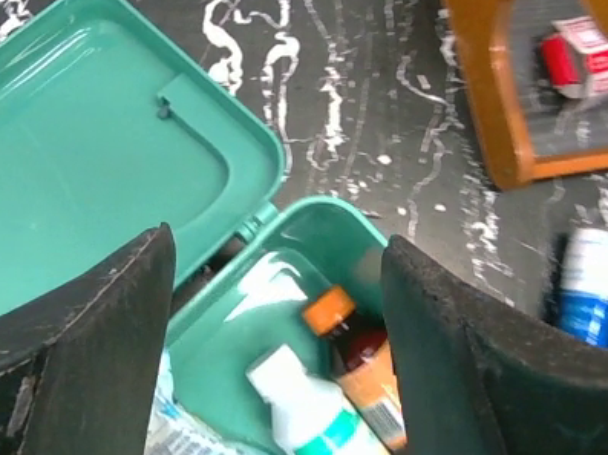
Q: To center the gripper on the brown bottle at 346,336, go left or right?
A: Going by the photo, right.
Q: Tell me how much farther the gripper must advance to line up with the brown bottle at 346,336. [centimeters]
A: About 6.4 cm along the axis.
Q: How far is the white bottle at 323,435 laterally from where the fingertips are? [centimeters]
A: My estimate is 2.4 cm right.
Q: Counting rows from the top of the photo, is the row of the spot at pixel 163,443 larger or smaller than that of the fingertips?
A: The row number is larger for the spot at pixel 163,443.
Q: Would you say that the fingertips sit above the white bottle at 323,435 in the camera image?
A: Yes.
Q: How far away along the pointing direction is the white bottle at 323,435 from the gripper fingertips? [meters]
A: Approximately 0.013 m.
